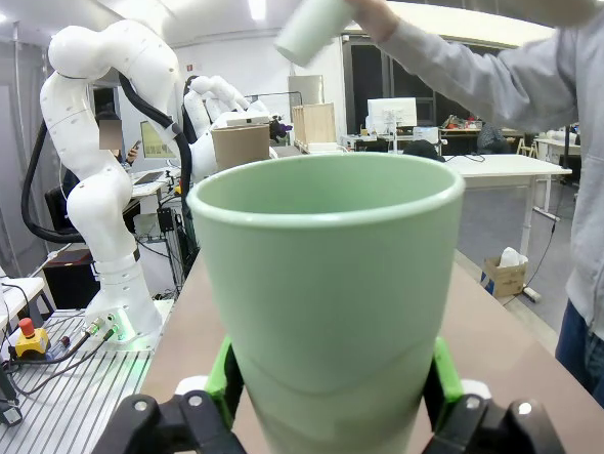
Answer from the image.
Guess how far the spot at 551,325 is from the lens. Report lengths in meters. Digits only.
1.808
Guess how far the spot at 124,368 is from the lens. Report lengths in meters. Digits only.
0.703
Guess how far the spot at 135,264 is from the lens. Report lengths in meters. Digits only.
0.802
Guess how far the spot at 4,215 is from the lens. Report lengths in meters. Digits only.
3.071
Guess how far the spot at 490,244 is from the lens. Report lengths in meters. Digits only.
3.035
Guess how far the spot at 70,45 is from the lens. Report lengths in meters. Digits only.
0.551
